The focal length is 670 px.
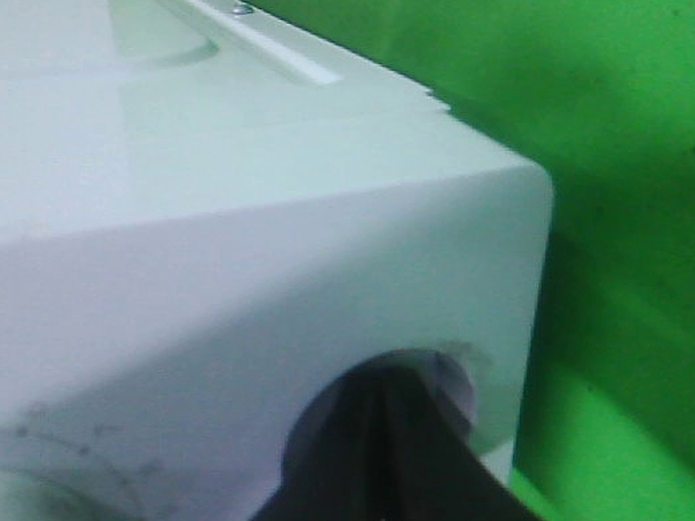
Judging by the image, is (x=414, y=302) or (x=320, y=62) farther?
(x=320, y=62)

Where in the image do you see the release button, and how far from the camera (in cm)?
[453,370], 11.0 cm

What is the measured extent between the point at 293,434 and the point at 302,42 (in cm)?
11.5

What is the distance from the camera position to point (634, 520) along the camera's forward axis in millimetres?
120

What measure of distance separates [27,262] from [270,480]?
0.049 meters

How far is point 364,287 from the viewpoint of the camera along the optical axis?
95 millimetres

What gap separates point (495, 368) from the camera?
113 mm

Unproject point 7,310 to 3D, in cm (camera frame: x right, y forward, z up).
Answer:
(-3.8, 7.7, -0.6)

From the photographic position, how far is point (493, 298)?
106mm

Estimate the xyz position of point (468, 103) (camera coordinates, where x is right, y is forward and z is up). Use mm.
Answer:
(27, 147, 35)

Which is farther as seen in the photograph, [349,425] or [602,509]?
[602,509]

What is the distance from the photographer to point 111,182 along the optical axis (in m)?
0.088

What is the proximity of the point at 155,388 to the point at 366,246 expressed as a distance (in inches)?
1.32

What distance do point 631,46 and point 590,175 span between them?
0.075 ft

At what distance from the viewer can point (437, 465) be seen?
86mm

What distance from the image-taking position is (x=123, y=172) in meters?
0.091

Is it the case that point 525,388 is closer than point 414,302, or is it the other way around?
point 414,302

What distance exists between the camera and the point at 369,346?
0.100m
